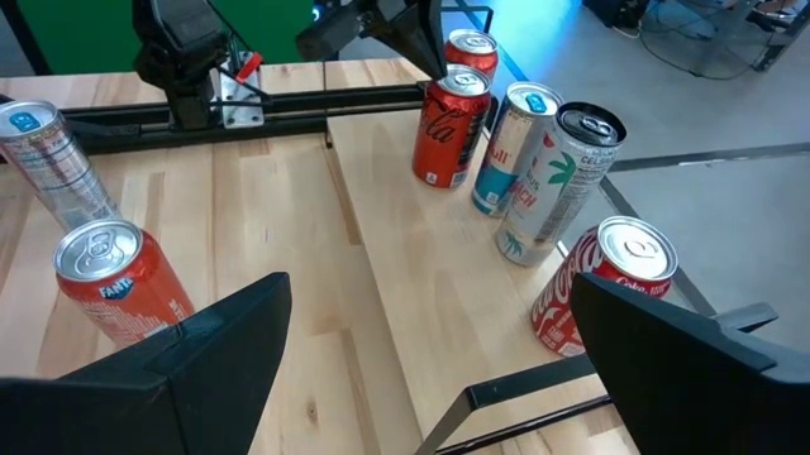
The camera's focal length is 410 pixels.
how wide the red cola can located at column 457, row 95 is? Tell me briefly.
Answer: 60mm or so.
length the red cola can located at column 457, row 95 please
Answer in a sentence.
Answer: It's about 124mm long.
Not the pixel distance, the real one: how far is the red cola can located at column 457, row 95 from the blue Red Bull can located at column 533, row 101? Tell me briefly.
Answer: Around 67mm.
